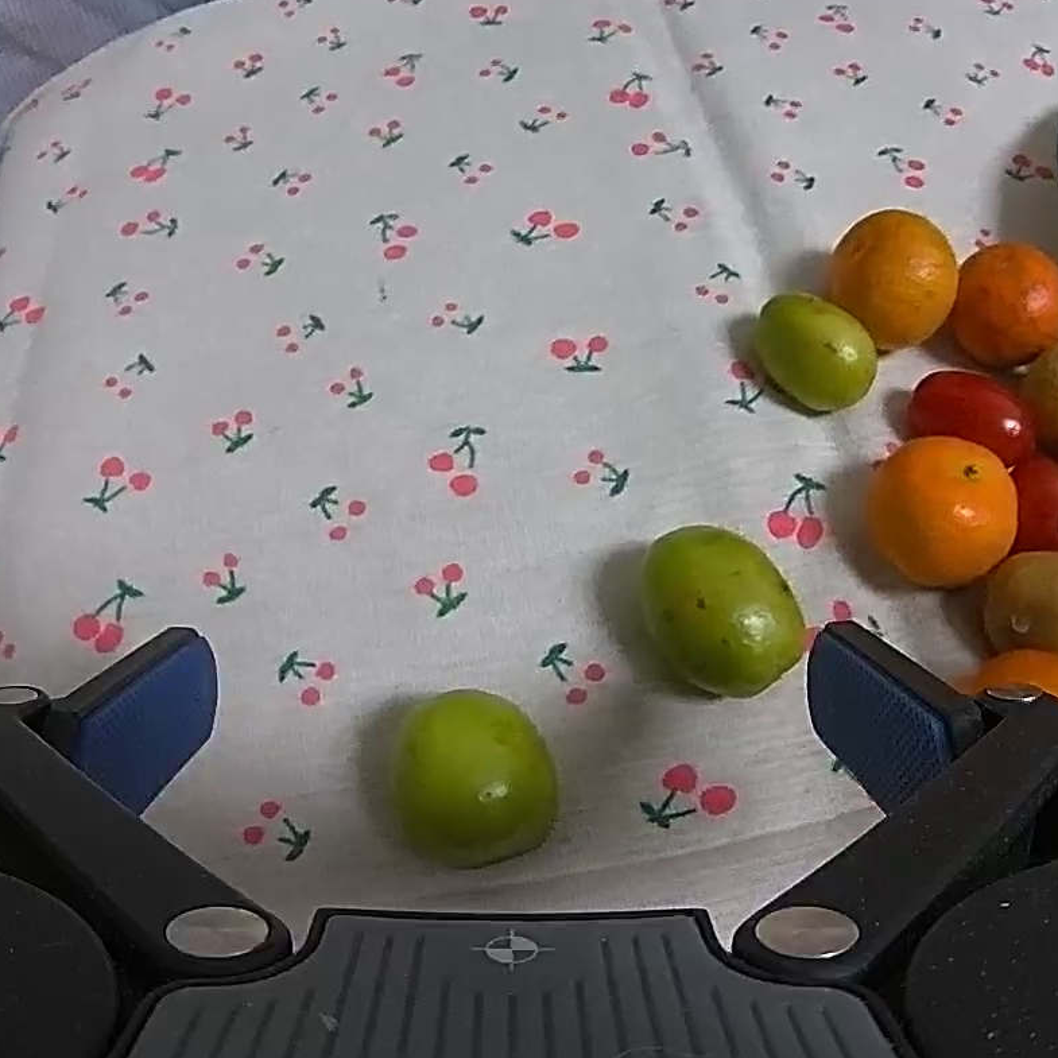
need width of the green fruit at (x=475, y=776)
Best guess: 29 millimeters.
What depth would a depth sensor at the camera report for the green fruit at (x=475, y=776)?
Roughly 163 millimeters from the viewpoint.
